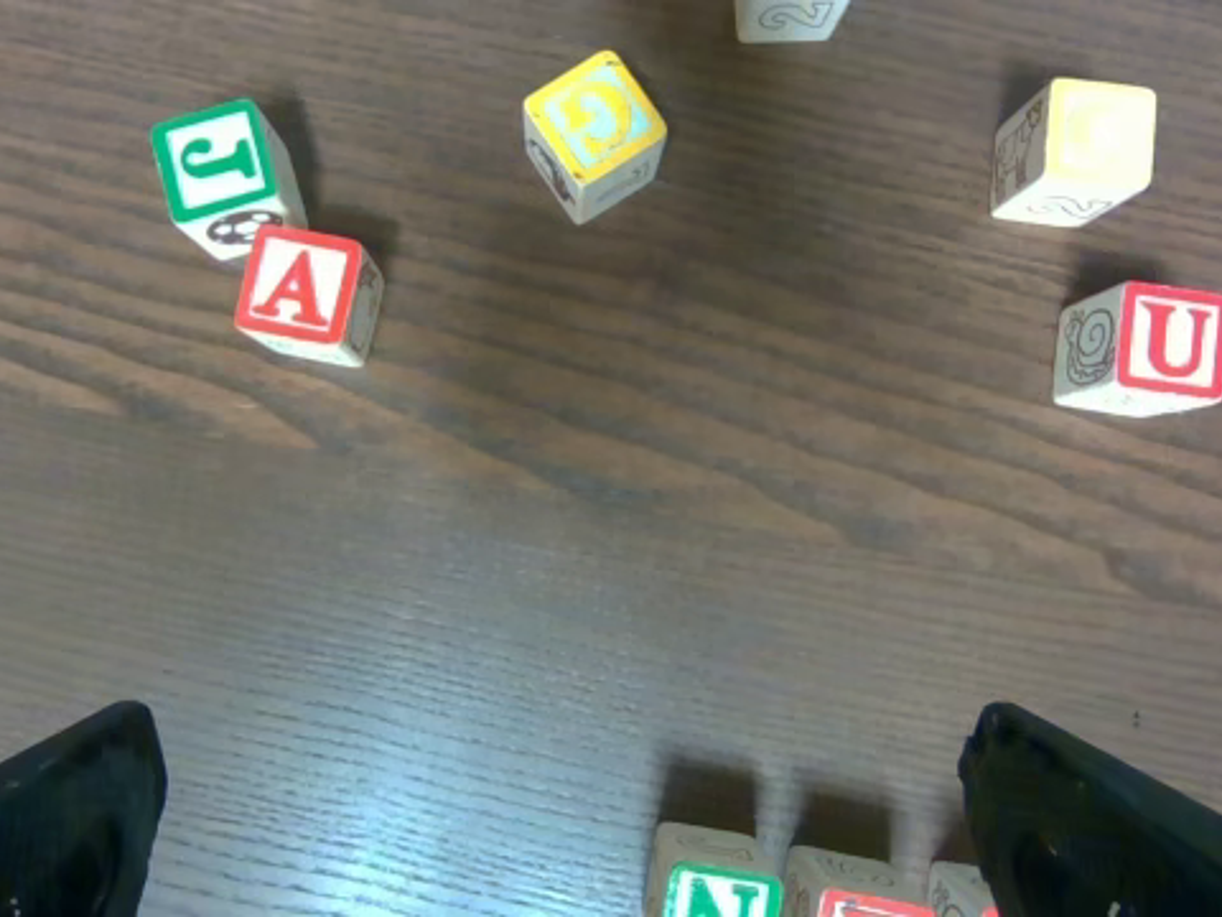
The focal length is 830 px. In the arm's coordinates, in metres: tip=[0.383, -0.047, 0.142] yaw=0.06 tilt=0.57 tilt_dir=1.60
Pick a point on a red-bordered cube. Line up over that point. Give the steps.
Red-bordered cube: at (309, 296)
Spot straight below the gripper: (539, 629)
Gap right in the picture ≈ -0.064 m
Gap up in the picture ≈ 0.090 m
Picture right, in the arm's axes = (cos(yaw), sin(yaw)) = (cos(0.06), sin(0.06)) = (0.998, 0.060)
Picture up, in the arm's axes = (-sin(yaw), cos(yaw)) = (-0.060, 0.998)
Move = gap right * picture right + gap up * picture up = -0.064 * (0.998, 0.060) + 0.090 * (-0.060, 0.998) = (-0.069, 0.086) m
Goal = tip + move = (0.383, -0.047) + (-0.069, 0.086) = (0.314, 0.039) m
Length of the move = sqrt((-0.069)^2 + 0.086^2) = 0.110 m
Lined up already (within 0.02 m)? 0.110 >= 0.02, so no
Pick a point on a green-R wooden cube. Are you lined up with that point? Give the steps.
Green-R wooden cube: at (225, 164)
Spot straight below the gripper: (539, 629)
Gap right in the picture ≈ -0.089 m
Gap up in the picture ≈ 0.128 m
Picture right, in the arm's axes = (cos(yaw), sin(yaw)) = (cos(0.06), sin(0.06)) = (0.998, 0.060)
Picture up, in the arm's axes = (-sin(yaw), cos(yaw)) = (-0.060, 0.998)
Move = gap right * picture right + gap up * picture up = -0.089 * (0.998, 0.060) + 0.128 * (-0.060, 0.998) = (-0.097, 0.122) m
Goal = tip + move = (0.383, -0.047) + (-0.097, 0.122) = (0.286, 0.075) m
Length of the move = sqrt((-0.097)^2 + 0.122^2) = 0.156 m
Lined up (within 0.02 m)? 0.156 >= 0.02, so no
